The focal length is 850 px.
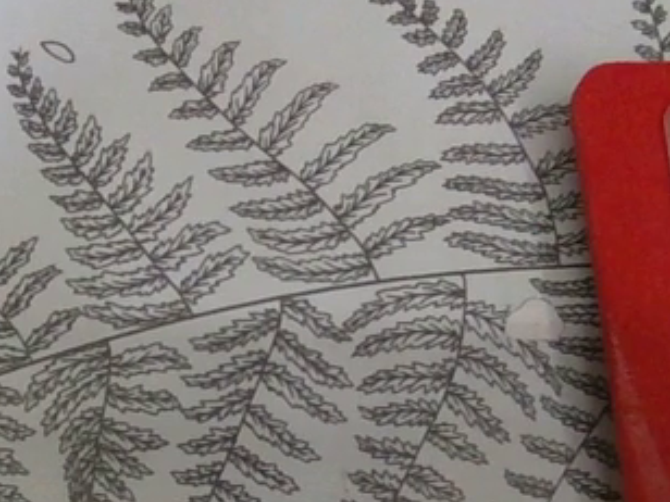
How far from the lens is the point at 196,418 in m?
0.10

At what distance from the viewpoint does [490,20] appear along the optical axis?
0.13 meters

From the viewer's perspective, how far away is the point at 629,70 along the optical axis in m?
0.12

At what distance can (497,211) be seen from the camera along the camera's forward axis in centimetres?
11.9

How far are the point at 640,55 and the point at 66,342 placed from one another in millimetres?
90

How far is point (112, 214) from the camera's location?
0.11 m

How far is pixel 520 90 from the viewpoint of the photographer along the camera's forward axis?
0.12 meters

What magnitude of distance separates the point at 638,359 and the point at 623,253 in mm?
14

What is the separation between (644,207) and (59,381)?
0.08m

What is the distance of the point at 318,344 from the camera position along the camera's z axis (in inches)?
4.34

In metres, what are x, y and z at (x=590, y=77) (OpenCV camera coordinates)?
(0.034, -0.023, 0.121)

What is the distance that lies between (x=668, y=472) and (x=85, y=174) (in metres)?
0.08

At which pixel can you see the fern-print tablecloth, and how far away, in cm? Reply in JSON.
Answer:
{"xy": [81, 129], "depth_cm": 11.5}

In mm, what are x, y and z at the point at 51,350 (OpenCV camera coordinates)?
(-37, 13, 105)

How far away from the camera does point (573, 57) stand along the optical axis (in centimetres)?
12.7
